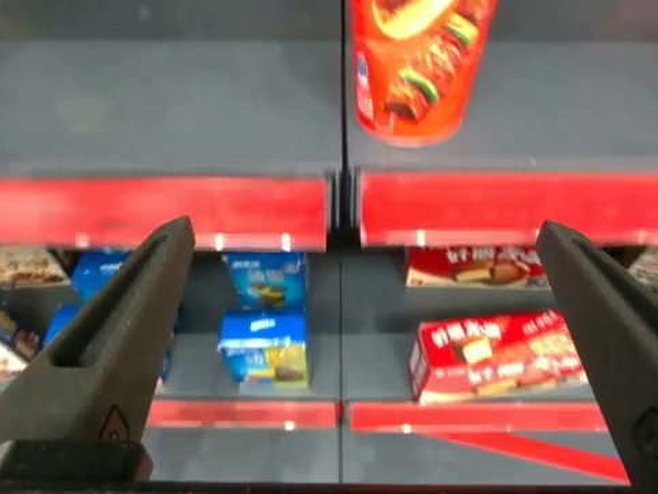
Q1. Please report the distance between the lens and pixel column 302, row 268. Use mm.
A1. I'd estimate 577 millimeters.

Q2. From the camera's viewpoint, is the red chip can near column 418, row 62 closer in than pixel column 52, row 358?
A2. No.

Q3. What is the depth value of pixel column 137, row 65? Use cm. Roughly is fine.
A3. Around 33 centimeters.

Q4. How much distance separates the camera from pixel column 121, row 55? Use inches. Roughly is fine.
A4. That's 13 inches.

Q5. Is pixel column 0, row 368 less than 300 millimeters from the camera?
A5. No.

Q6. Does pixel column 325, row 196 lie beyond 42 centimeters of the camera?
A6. No.

